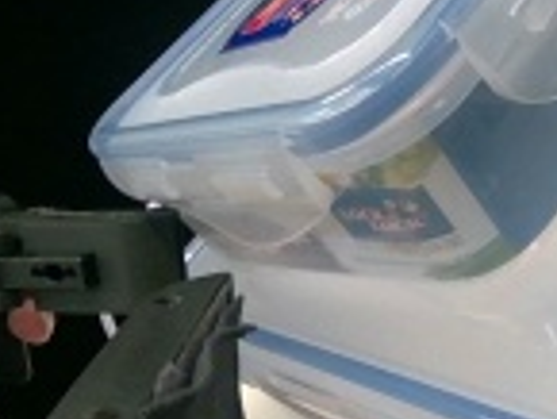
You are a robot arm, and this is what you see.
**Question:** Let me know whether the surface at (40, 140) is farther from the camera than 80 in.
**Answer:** no

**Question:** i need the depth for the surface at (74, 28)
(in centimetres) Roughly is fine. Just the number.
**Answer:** 120

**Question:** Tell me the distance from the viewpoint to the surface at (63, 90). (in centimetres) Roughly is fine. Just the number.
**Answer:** 121

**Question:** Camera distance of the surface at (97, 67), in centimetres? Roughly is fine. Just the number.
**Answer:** 123

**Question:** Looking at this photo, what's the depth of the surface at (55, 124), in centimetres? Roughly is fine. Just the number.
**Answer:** 121

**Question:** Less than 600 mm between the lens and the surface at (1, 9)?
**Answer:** no

